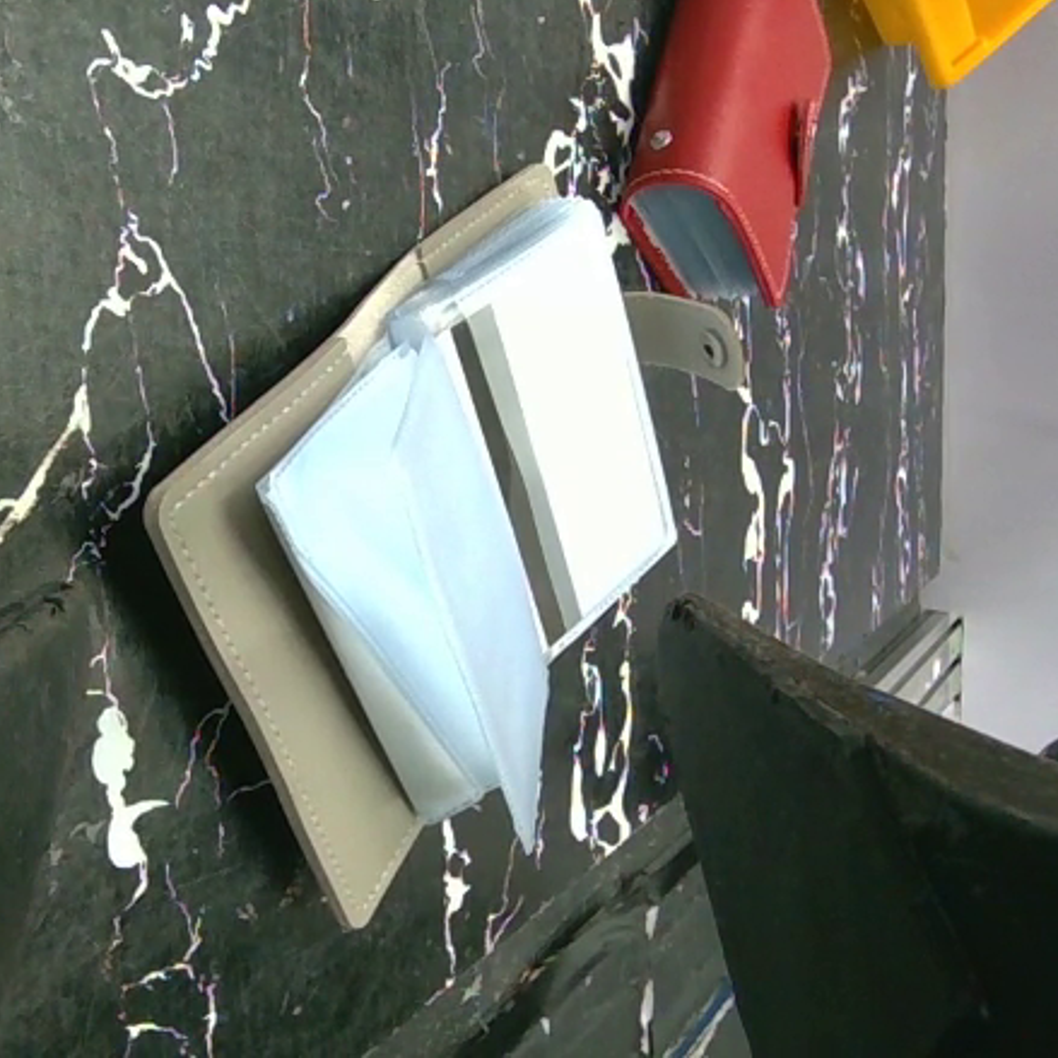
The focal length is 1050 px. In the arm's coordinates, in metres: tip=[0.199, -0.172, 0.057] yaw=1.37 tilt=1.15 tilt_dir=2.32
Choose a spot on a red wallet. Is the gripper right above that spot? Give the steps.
Red wallet: pixel (721, 165)
Where the gripper would land: (191, 592)
Gap right in the image ≈ 0.179 m
Gap up in the image ≈ 0.105 m
Image right, in the arm's axes = (cos(yaw), sin(yaw)) = (cos(1.37), sin(1.37)) = (0.199, 0.980)
Image up, in the arm's axes = (-sin(yaw), cos(yaw)) = (-0.980, 0.199)
Move = gap right · image right + gap up · image up = 0.179 · (0.199, 0.980) + 0.105 · (-0.980, 0.199) = (-0.067, 0.196) m
Target = tip + move = (0.199, -0.172) + (-0.067, 0.196) = (0.132, 0.024) m
Length of the move = √((-0.067)² + 0.196²) = 0.207 m
Lined up (within 0.02 m)? 0.207 ≥ 0.02, so no
